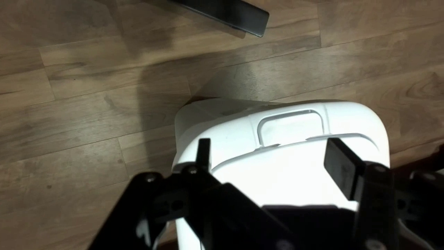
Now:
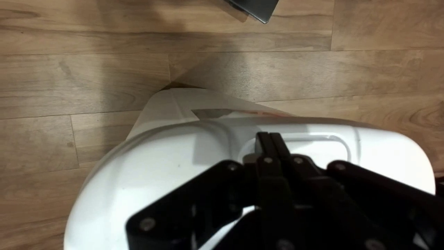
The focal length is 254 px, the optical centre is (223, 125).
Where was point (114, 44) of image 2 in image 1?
[144, 75]
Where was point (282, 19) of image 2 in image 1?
[275, 30]
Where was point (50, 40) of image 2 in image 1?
[95, 81]
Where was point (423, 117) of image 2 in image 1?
[419, 90]
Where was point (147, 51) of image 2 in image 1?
[169, 76]
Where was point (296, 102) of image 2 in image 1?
[299, 96]
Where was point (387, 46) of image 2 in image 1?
[372, 34]
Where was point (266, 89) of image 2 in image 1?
[271, 89]
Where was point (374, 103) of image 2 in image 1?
[370, 85]
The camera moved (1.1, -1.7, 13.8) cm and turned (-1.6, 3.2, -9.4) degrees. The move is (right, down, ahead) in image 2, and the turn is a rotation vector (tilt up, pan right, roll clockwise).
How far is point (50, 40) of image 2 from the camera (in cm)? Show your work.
Match in image 1: (95, 81)
Lens distortion: small
Corrected for the turn = (95, 81) rotated by (1.6, -3.2, 9.4) degrees = (86, 50)
Shift in x = 86 - 50 = 36 px
Pixels from centre = 86 - 223 = -137 px
Depth = (focal length * move right - pixels from centre * move ahead) / shift = (254 * 1.1 - (-137) * 13.8) / 36 = (279.4 - (-1890.6)) / 36 = 2170 / 36 = 60.3 cm
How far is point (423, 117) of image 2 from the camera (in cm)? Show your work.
Match in image 1: (419, 90)
Lens distortion: small
Corrected for the turn = (419, 90) rotated by (1.6, -3.2, 9.4) degrees = (401, 115)
Shift in x = 401 - 423 = -22 px
Pixels from centre = 401 - 223 = 178 px
Depth = (focal length * move right - pixels from centre * move ahead) / shift = (254 * 1.1 - 178 * 13.8) / (-22) = (279.4 - 2456.4) / (-22) = -2177 / (-22) = 99.0 cm
